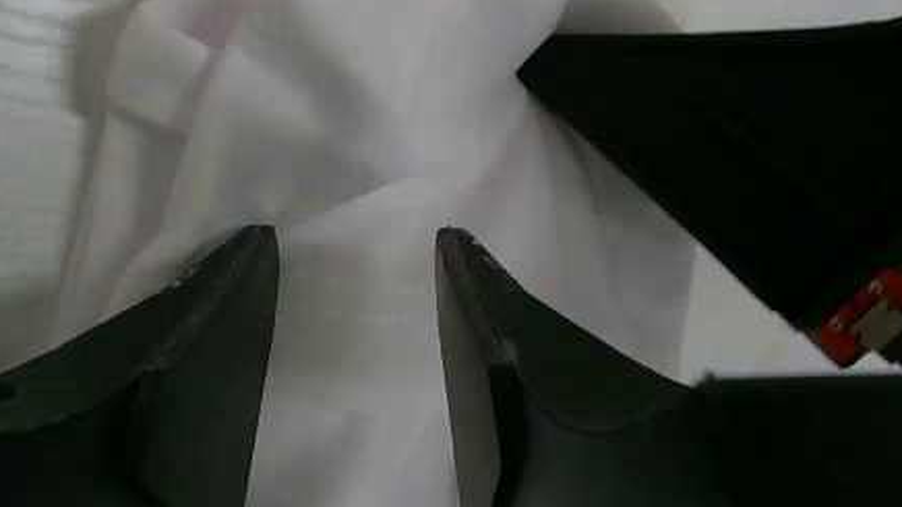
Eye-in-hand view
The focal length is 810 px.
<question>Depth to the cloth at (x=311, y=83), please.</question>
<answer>Roughly 14.8cm.</answer>
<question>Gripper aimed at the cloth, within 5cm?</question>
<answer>yes</answer>
